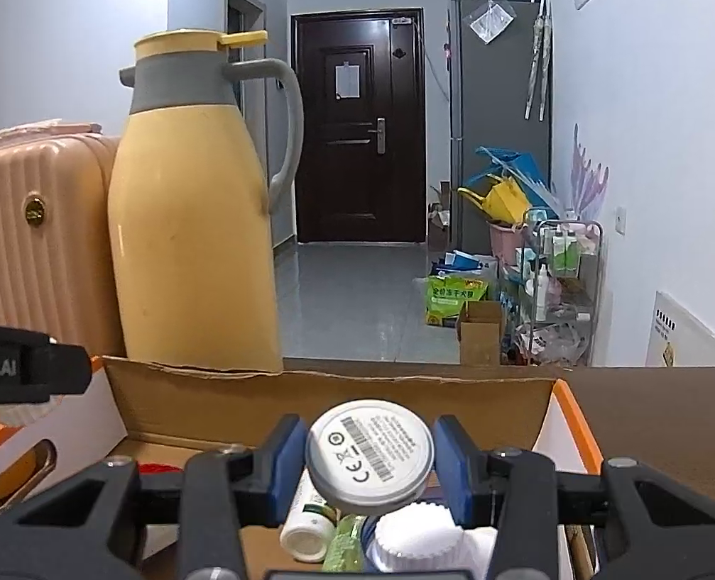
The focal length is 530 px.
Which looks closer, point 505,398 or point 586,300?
point 505,398

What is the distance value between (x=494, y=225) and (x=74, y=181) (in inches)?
96.14

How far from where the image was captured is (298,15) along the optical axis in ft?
14.16

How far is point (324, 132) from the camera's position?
15.109 ft

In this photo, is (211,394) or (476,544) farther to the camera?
(211,394)

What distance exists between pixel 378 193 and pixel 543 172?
207.7cm

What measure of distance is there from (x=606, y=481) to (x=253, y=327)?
0.37 meters

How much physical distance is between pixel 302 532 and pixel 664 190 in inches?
54.33

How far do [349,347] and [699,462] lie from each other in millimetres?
2351

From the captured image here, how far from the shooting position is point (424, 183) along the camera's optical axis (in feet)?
14.92

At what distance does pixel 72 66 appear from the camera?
8.206 feet

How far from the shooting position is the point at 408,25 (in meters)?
4.22

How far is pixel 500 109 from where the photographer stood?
2.72m

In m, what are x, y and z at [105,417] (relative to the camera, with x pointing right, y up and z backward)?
(-0.189, -0.094, -0.355)

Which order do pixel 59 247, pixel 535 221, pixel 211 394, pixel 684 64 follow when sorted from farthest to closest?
1. pixel 535 221
2. pixel 684 64
3. pixel 59 247
4. pixel 211 394

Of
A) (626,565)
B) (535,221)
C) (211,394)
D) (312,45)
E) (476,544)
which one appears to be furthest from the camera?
(312,45)

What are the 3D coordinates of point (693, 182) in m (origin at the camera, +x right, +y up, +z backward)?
(0.808, 0.266, -1.073)

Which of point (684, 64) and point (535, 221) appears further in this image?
point (535, 221)

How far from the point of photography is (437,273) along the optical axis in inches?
109.51

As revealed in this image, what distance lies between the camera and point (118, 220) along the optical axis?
1.289 feet

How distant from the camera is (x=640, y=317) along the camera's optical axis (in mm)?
1434

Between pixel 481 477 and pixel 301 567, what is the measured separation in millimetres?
201

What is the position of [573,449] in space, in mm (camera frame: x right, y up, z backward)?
(115, -84, -256)
